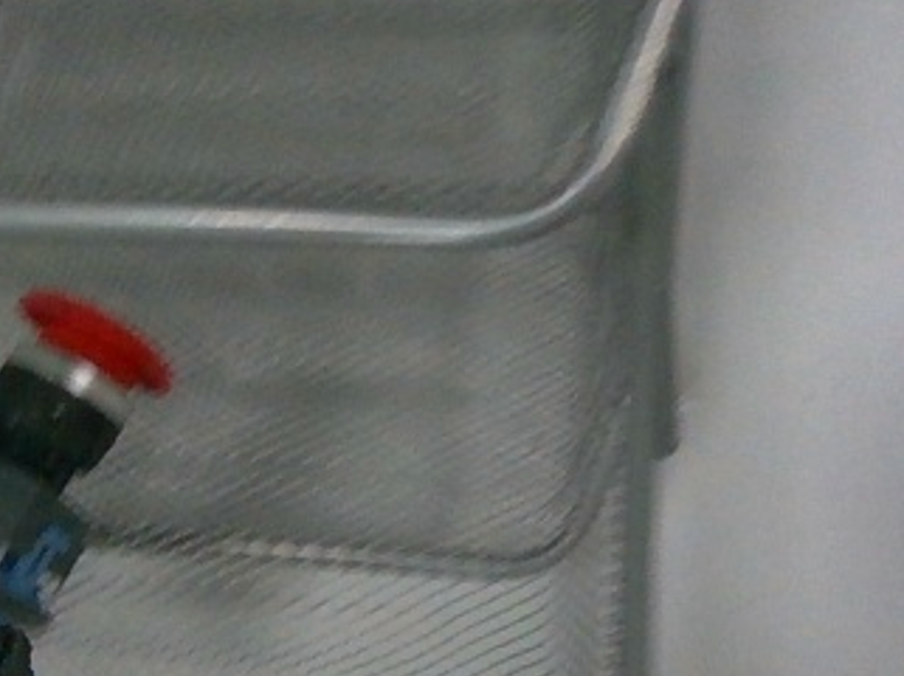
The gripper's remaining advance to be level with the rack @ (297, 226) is 11.4 cm.
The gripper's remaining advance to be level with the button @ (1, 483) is 11.3 cm.
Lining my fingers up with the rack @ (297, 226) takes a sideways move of 1.8 cm left.
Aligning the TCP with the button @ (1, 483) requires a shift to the left.
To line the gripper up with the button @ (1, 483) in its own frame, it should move 8.1 cm left and 6.4 cm down.
